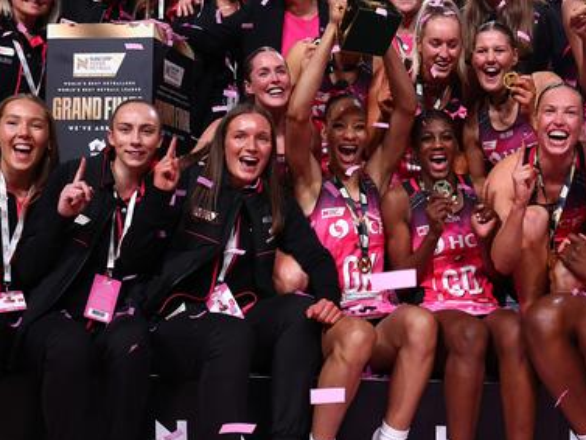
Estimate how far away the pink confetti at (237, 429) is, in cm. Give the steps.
Opposite edges: (220, 428), (255, 428)
True span ≈ 8.8 cm
Span in the image = 255 - 220 = 35 px
Focal length ≈ 1070 px
Distance from the camera = focal length · true span / span in the image = 1070 · 8.8 / 35 = 269.0 cm
